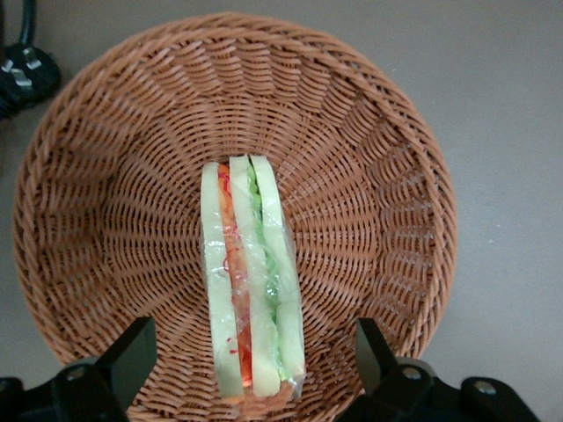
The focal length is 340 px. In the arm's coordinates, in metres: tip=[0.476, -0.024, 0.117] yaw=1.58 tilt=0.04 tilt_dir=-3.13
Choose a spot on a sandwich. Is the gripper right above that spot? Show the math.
Sandwich: at (251, 281)
Going straight down, the gripper lands at: (259, 316)
Gap right in the image ≈ -0.006 m
Gap up in the image ≈ 0.013 m
Image right, in the arm's axes = (cos(yaw), sin(yaw)) = (cos(1.58), sin(1.58)) = (-0.009, 1.000)
Image up, in the arm's axes = (-sin(yaw), cos(yaw)) = (-1.000, -0.009)
Move = gap right · image right + gap up · image up = -0.006 · (-0.009, 1.000) + 0.013 · (-1.000, -0.009) = (-0.013, -0.006) m
New position = tip + move = (0.476, -0.024) + (-0.013, -0.006) = (0.463, -0.030) m
Distance to move = √((-0.013)² + (-0.006)²) = 0.014 m
Lined up (within 0.02 m)? 0.014 < 0.02, so yes
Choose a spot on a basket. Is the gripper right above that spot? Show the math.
Basket: at (115, 176)
Going straight down, the gripper lands at: (259, 316)
Gap right in the image ≈ -0.115 m
Gap up in the image ≈ 0.071 m
Image right, in the arm's axes = (cos(yaw), sin(yaw)) = (cos(1.58), sin(1.58)) = (-0.009, 1.000)
Image up, in the arm's axes = (-sin(yaw), cos(yaw)) = (-1.000, -0.009)
Move = gap right · image right + gap up · image up = -0.115 · (-0.009, 1.000) + 0.071 · (-1.000, -0.009) = (-0.070, -0.116) m
New position = tip + move = (0.476, -0.024) + (-0.070, -0.116) = (0.406, -0.140) m
Distance to move = √((-0.070)² + (-0.116)²) = 0.135 m
Lined up (within 0.02 m)? 0.135 ≥ 0.02, so no
